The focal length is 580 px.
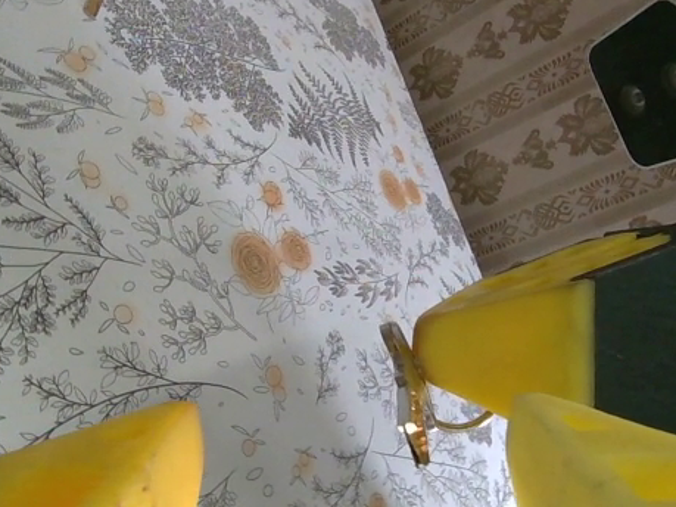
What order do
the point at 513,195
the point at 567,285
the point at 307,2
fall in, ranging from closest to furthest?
1. the point at 567,285
2. the point at 307,2
3. the point at 513,195

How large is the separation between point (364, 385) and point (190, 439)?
0.30m

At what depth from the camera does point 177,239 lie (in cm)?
29.5

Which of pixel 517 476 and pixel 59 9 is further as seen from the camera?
pixel 59 9

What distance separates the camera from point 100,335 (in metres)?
0.24

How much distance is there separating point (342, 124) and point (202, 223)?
21.5 centimetres

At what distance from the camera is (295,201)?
0.39 m

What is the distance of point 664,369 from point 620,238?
0.165ft

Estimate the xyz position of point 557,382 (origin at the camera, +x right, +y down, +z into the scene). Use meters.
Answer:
(0.044, 0.026, 0.116)

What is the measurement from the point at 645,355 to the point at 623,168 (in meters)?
0.54

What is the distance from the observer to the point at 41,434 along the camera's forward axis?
0.21 m

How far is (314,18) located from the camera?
52.4 centimetres

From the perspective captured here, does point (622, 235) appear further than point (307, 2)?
No

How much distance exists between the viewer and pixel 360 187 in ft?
1.55

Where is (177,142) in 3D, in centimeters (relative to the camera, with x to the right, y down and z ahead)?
(-9.0, -6.3, 32.0)

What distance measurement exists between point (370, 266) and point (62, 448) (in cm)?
36.9

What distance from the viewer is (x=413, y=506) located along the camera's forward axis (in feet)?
1.23

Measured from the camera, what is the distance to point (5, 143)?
0.776 feet

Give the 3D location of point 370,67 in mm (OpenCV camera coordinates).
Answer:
(34, -194, 586)

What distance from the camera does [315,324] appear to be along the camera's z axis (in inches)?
14.19

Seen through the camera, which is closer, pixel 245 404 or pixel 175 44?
pixel 245 404

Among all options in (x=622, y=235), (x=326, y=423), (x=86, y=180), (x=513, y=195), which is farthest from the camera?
(x=513, y=195)

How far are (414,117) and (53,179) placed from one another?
45.6 cm
